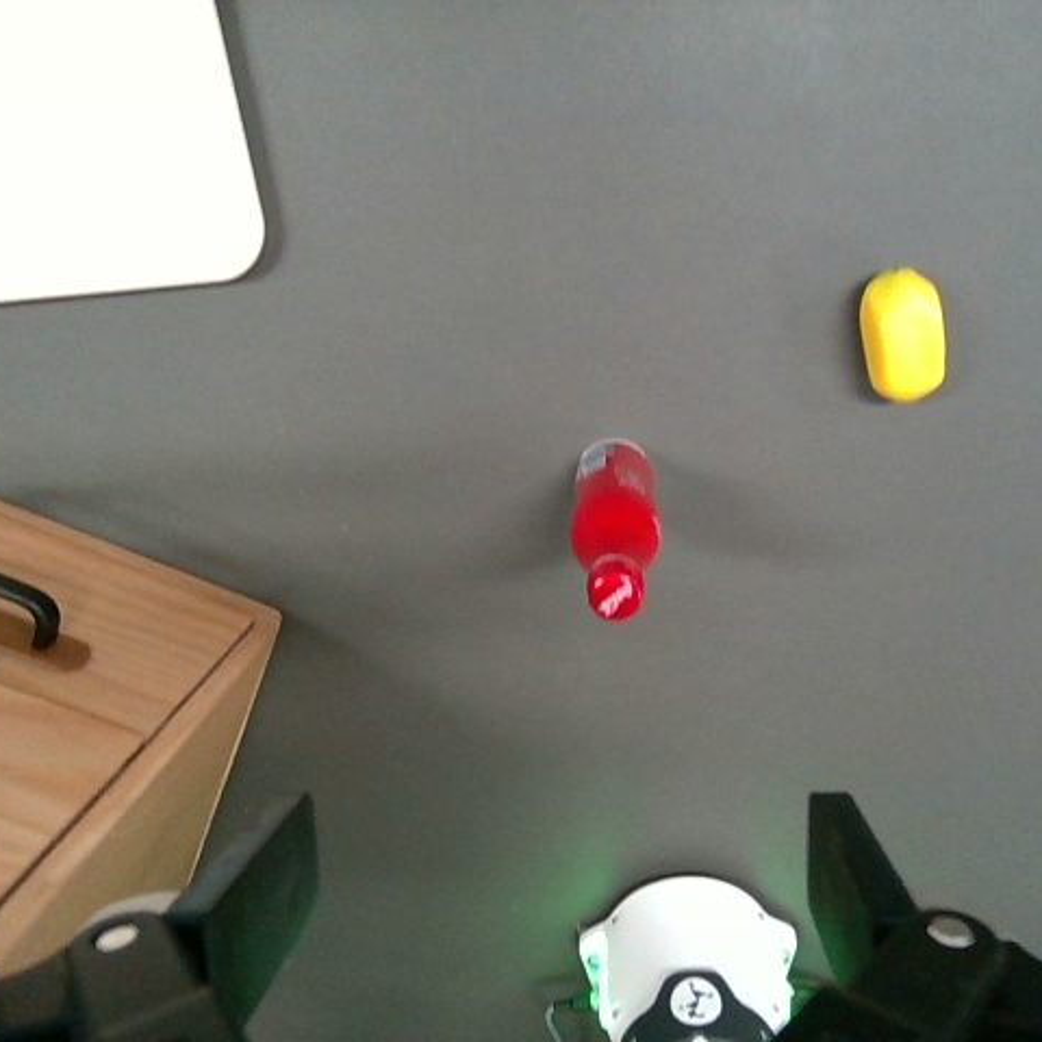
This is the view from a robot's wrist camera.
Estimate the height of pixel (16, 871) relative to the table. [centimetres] Pixel (16, 871) is 27.0 centimetres above the table.
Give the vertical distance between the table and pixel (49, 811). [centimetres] Pixel (49, 811) is 23.6 centimetres above the table.
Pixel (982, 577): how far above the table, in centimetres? Relative to the table, the height of pixel (982, 577) is 0.0 centimetres.
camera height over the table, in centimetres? The camera is 55.3 centimetres above the table.
